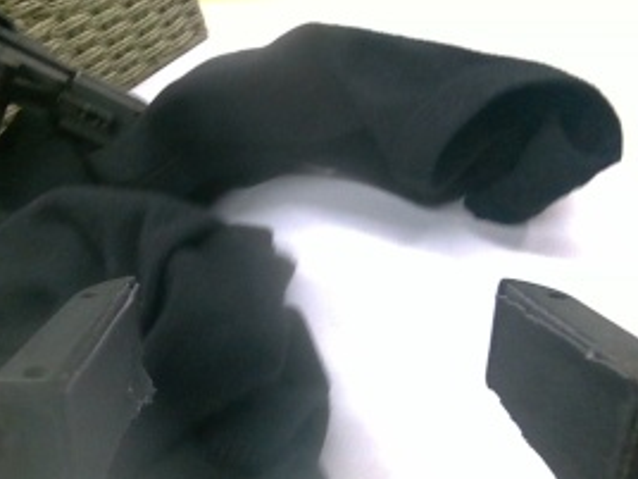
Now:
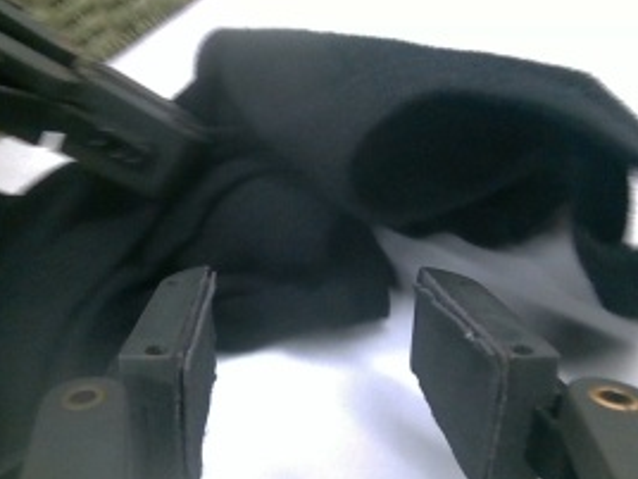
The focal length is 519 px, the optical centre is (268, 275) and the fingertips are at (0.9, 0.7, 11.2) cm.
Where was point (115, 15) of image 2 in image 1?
[146, 53]
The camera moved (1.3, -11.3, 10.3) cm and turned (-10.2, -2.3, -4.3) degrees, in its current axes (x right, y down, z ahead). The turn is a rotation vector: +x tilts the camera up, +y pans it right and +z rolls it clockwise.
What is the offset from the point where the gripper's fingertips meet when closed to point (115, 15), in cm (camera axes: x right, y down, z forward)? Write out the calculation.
Same point in image 1: (146, 53)
Lens distortion: small
With the camera's turn undone = (146, 53) rotated by (10.2, 2.3, 4.3) degrees = (179, -73)
Disparity in y = -73 − 15 = -88 px
Pixels from centre = -73 − 275 = -348 px
Depth = (focal length × move down − pixels from centre × move ahead) ÷ disparity = (519 × (-11.3) − (-348) × 10.3) ÷ (-88) = (-5864.7 − (-3584.4)) ÷ (-88) = -2280.3 ÷ (-88) = 25.9 cm
Right of the camera = (x − centre x) × depth ÷ focal length = (115 − 268) × 25.9 ÷ 519 = -7.6 cm
Down from the camera = (y − centre y) × depth ÷ focal length = (15 − 275) × 25.9 ÷ 519 = -13.0 cm
Offset = (right, down, depth) − fingertips = (-7.6, -13.0, 25.9) − (0.9, 0.7, 11.2) = (-8.5, -13.7, 14.7) cm
If I closed now, would that point be between the fingertips? no
